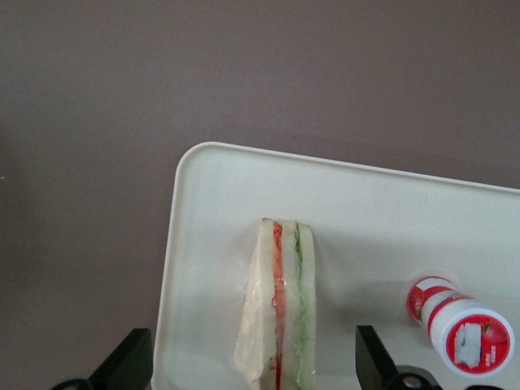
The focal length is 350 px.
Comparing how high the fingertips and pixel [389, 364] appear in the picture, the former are higher.
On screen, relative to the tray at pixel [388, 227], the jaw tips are lower.
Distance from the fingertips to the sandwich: 4 in.
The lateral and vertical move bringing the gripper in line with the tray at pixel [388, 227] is 5 in right and 0 in up.
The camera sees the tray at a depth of 13 in.
